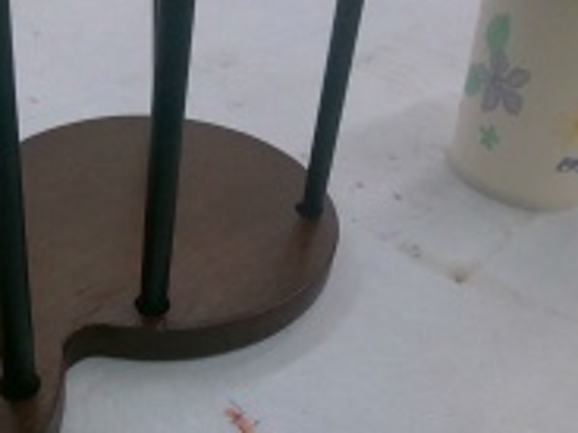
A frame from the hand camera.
Q1. Report the depth value at the spot at pixel (419, 246). I need it in cm.
A1. 22.3

Q2. Which has the larger depth value, the spot at pixel (334, 139) or the spot at pixel (183, 86)?
A2. spot at pixel (334, 139)

Q3. Of the spot at pixel (95, 302) and the spot at pixel (26, 431), which has the smaller depth?
A3. spot at pixel (26, 431)

Q4. Estimate the camera's range to the spot at pixel (557, 174). I need it in cm.
A4. 24.5

Q5. depth from camera for the spot at pixel (557, 136)
I need it in cm.
A5. 23.6

Q6. How much is the distance from the spot at pixel (419, 246) to the spot at pixel (334, 139), in cm?
A6. 5.3

